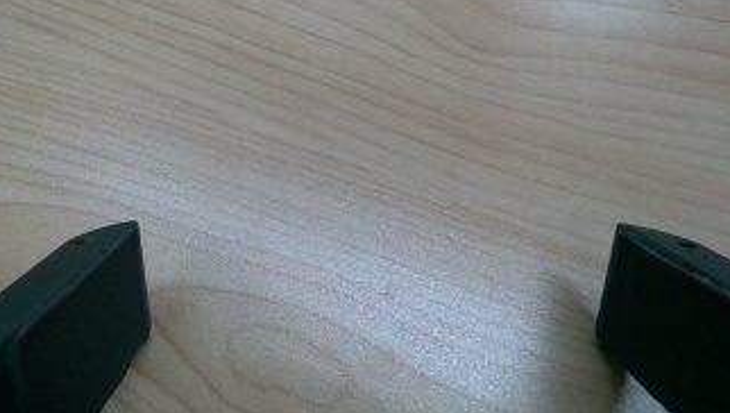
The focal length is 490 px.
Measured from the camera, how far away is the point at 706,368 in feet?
0.220

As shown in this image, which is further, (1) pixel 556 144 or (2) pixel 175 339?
(1) pixel 556 144

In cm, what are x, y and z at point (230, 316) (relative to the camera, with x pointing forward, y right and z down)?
(10.3, -2.9, 2.4)

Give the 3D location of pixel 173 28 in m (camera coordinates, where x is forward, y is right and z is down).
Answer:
(0.139, -0.055, -0.051)

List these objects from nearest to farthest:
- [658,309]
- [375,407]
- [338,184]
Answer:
1. [658,309]
2. [375,407]
3. [338,184]

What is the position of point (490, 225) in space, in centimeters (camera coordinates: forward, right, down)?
(11.4, 2.8, 0.4)

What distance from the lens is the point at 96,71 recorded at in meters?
0.131

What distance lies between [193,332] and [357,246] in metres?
0.040

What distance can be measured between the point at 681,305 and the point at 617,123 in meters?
0.070

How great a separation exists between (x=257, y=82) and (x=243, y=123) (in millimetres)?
14

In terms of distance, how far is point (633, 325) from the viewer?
8.0 cm

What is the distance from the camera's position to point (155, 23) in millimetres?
140

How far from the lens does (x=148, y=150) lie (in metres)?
0.121

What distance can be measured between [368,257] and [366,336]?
1.8 cm

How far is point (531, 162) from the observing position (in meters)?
0.122

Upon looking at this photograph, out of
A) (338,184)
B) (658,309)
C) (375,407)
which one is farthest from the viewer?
(338,184)

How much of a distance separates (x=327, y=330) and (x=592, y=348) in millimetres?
54

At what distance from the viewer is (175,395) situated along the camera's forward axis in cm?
9.5

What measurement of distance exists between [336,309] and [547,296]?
0.045 metres

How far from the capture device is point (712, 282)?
0.221 ft

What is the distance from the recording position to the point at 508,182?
12.0 centimetres
